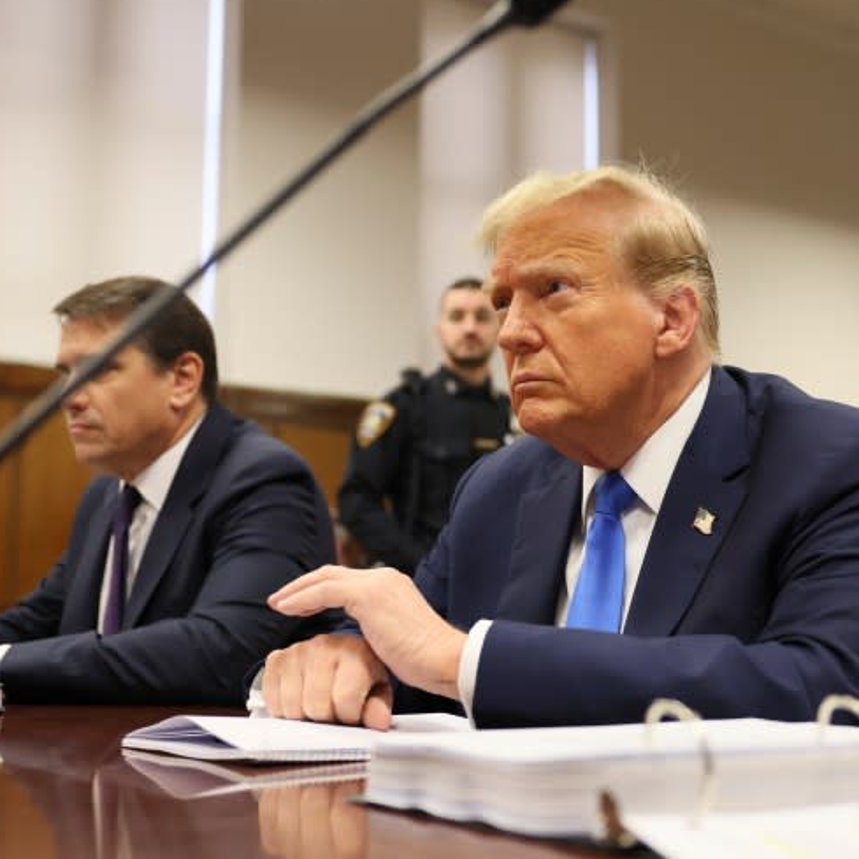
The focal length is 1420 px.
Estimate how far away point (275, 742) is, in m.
1.164
